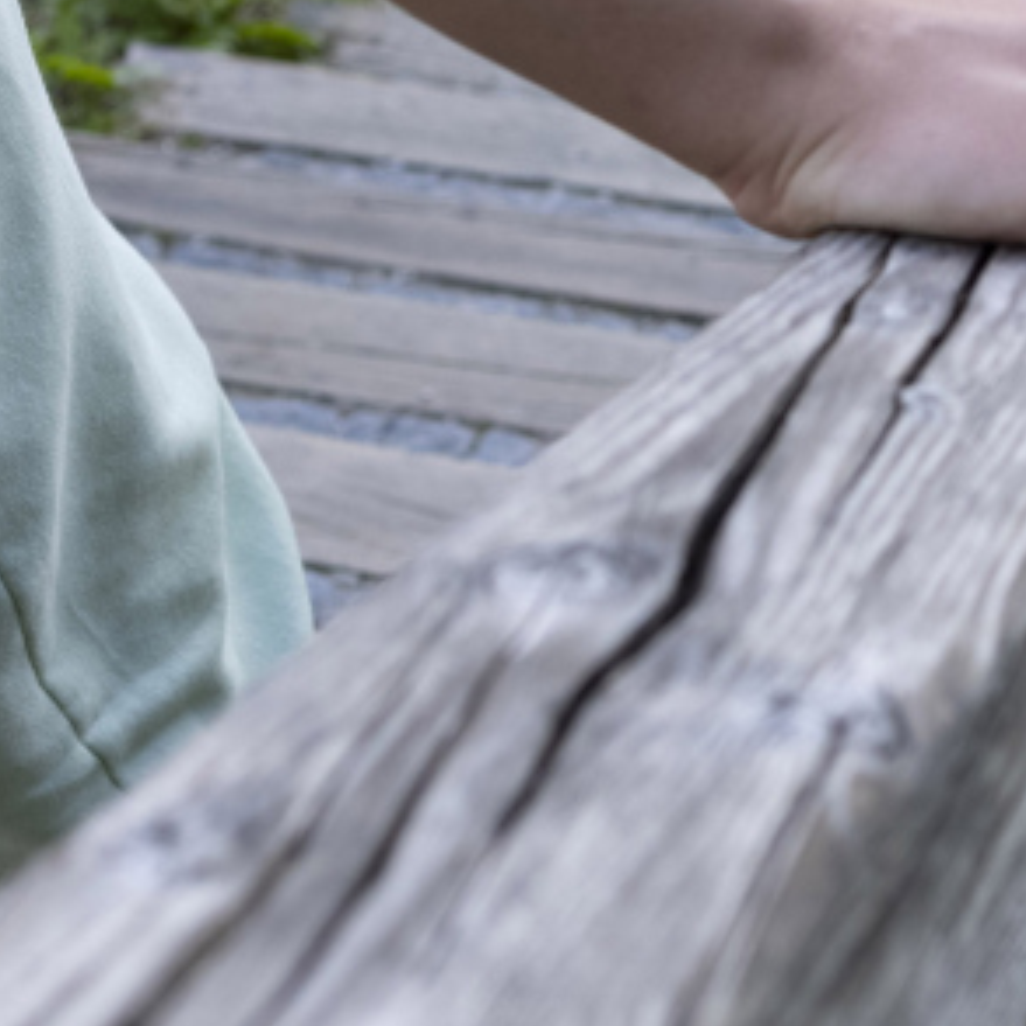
**What's the distance to the wooden stair tread @ (x=432, y=229) from the camera position, in meters? Format: JSON**
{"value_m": 4.6}

**How far back from the lens is the point at (x=393, y=484), in meters? Format: JSON**
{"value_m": 4.1}

**closer to camera: the point at (x=873, y=218) or the point at (x=327, y=341)? Format: JSON**
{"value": "point at (x=873, y=218)"}

**Estimate how far the point at (x=880, y=656) lies from the wooden stair tread @ (x=432, y=229) in the physical scene. Report lengths in meters. Format: JSON**
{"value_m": 2.3}

**What's the spatial distance between the point at (x=393, y=484) and the point at (x=873, y=218), in meters? Format: JSON**
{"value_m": 1.6}

